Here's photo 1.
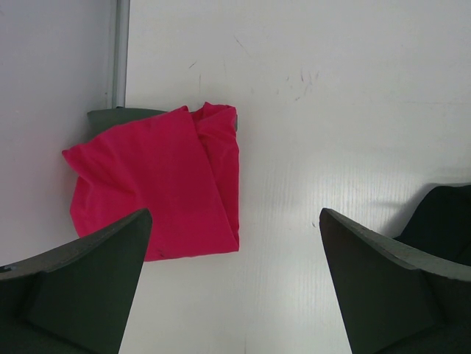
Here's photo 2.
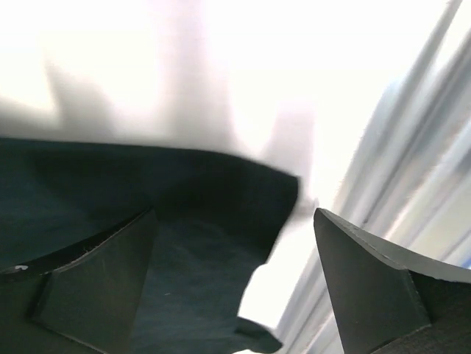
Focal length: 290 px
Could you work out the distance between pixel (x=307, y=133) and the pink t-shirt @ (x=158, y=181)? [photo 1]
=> 212 millimetres.
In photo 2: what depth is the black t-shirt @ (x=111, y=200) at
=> 144 millimetres.
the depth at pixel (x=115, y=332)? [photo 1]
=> 109 millimetres.
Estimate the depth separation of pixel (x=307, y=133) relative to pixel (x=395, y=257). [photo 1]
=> 316 millimetres.
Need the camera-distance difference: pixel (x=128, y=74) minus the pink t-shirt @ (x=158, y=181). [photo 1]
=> 60 millimetres.
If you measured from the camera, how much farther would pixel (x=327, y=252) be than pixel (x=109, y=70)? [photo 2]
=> 22 millimetres.
